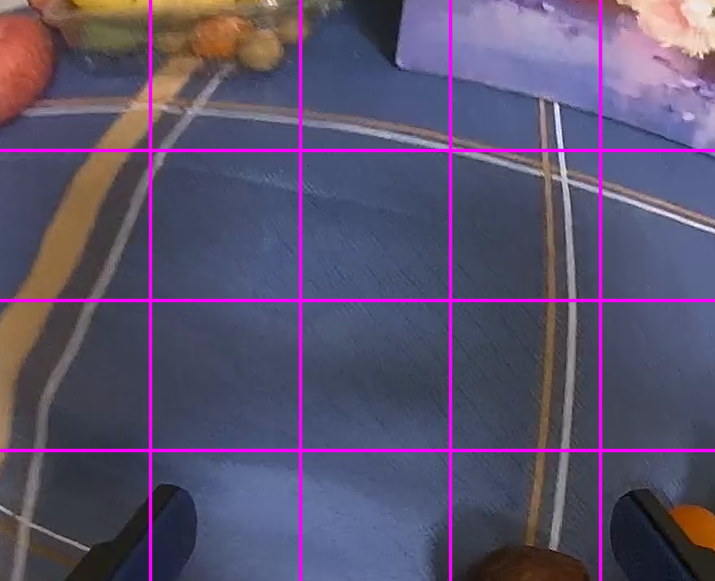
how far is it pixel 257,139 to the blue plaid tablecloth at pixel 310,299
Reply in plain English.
Going straight from pixel 257,139 to the blue plaid tablecloth at pixel 310,299 covers 0.098m.
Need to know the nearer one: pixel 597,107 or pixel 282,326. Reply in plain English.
Of pixel 282,326 and pixel 597,107, the one nearer the lens is pixel 282,326.
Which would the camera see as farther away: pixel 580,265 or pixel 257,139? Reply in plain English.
Of the pair pixel 580,265 and pixel 257,139, the one farther out is pixel 257,139.
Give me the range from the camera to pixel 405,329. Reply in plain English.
The range from the camera to pixel 405,329 is 0.193m.
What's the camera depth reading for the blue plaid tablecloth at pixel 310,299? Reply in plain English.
The z-distance from the camera to the blue plaid tablecloth at pixel 310,299 is 0.198m.
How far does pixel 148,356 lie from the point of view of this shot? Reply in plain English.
By my estimate, pixel 148,356 is 0.184m from the camera.
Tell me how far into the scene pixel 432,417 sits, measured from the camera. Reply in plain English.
The photo places pixel 432,417 at a depth of 0.177m.
